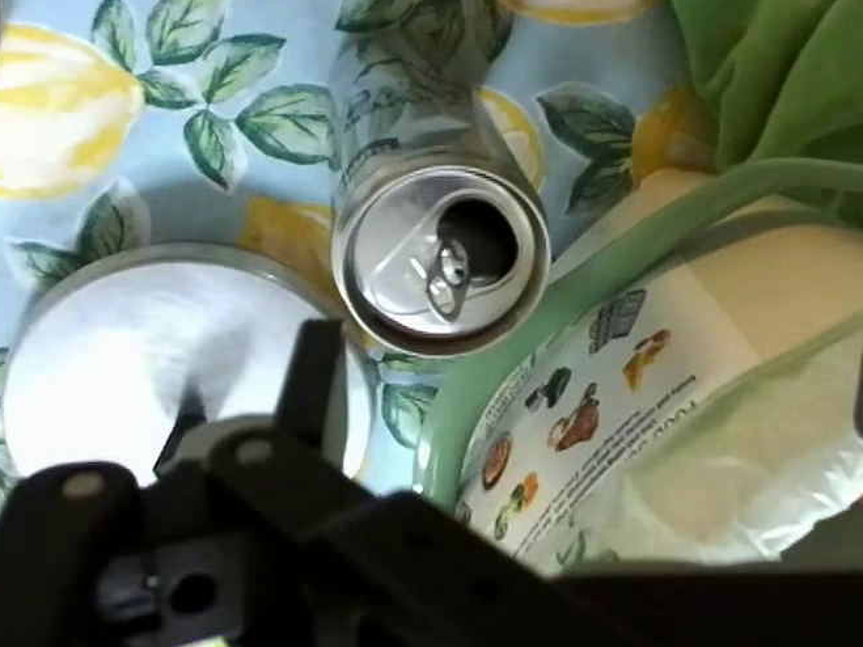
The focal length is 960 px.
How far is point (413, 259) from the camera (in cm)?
23.6
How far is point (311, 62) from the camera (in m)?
0.367
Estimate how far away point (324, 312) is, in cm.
38.9
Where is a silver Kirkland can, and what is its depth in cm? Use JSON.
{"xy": [438, 236], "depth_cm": 23.5}
